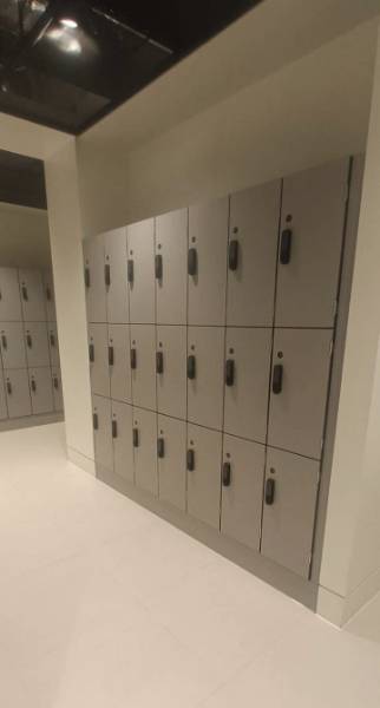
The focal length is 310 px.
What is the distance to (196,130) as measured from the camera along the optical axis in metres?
2.19

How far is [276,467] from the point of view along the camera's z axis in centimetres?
162

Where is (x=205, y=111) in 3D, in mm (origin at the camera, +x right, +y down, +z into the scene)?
(107, -1628, 2111)

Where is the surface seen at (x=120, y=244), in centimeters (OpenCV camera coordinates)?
(-51, -80, 231)

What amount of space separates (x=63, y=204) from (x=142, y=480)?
239 centimetres

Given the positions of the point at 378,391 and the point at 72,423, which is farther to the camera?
the point at 72,423

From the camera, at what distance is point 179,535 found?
2.18 m

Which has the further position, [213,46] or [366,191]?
[213,46]

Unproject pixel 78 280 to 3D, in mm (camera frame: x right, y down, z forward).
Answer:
(-967, -640, 2727)

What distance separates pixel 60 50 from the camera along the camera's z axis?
1764 mm

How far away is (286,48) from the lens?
159 centimetres

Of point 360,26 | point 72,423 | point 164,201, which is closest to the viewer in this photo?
point 360,26

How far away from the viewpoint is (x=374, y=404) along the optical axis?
1.28 m

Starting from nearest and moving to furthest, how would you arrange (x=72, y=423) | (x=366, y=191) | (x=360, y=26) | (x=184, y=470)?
1. (x=366, y=191)
2. (x=360, y=26)
3. (x=184, y=470)
4. (x=72, y=423)

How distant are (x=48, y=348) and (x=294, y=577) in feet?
13.1

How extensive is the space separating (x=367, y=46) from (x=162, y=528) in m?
2.97

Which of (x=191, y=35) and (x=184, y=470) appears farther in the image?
(x=184, y=470)

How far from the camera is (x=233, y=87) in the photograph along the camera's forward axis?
6.22ft

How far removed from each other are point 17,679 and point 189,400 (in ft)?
4.72

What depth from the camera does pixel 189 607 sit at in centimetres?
160

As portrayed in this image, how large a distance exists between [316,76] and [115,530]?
2.98 m

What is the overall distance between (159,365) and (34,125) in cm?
194

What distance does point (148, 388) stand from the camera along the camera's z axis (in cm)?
229
